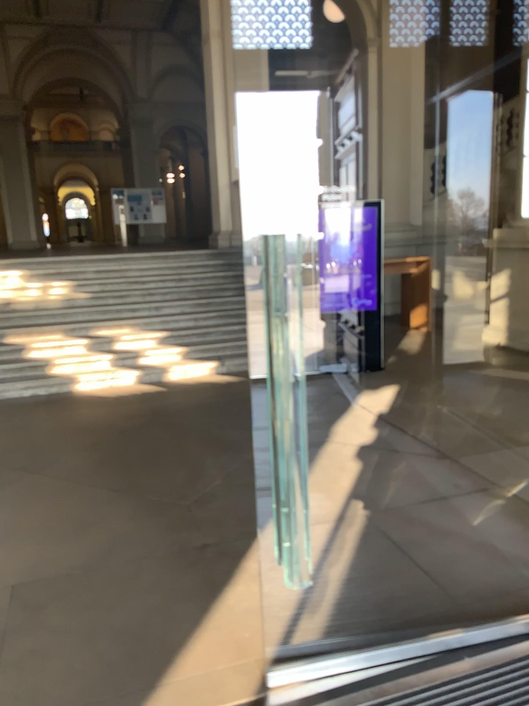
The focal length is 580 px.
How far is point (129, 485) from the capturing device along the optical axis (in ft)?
11.9

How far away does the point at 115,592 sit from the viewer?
2.52 m

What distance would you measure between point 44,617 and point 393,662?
141 centimetres

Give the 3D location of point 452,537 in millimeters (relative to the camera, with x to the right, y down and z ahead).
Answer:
(938, 957, 2861)

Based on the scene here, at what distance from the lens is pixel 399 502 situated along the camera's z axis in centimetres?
325

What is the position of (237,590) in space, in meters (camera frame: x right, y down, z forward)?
(-0.11, 1.07, 2.50)

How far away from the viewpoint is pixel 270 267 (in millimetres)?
1818

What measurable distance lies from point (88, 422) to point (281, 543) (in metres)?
2.55

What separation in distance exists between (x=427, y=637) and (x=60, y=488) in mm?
2379

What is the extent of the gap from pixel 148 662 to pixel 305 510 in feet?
4.18

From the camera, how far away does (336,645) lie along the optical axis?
213cm

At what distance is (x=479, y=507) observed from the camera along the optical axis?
3.16 meters

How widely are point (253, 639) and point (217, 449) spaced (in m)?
2.02

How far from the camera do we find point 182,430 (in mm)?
4578

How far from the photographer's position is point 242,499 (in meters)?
3.37

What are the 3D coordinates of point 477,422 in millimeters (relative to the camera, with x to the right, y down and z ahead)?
(1688, 607, 4551)

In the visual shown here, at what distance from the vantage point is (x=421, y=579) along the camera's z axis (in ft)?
8.31

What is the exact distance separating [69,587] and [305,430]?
2.33m
